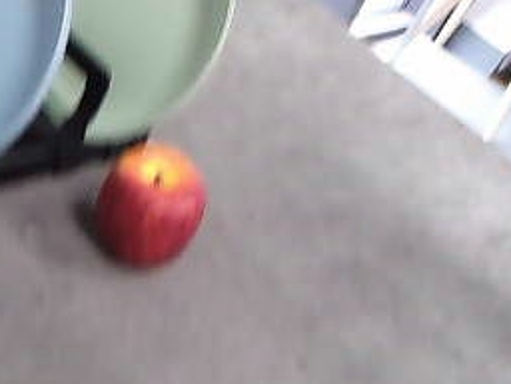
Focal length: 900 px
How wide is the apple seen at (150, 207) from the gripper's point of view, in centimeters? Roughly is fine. 7
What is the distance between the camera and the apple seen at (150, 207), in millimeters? 564
